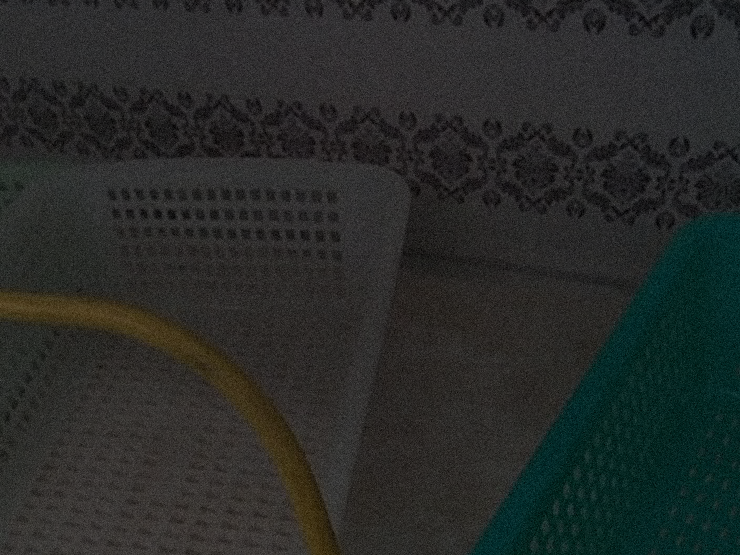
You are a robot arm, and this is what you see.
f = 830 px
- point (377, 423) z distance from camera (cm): 50.6
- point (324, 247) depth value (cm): 55.8
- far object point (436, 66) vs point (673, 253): point (436, 66)
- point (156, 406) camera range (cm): 52.8
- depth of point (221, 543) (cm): 44.4
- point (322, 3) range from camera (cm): 55.4
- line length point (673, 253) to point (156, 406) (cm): 32.4
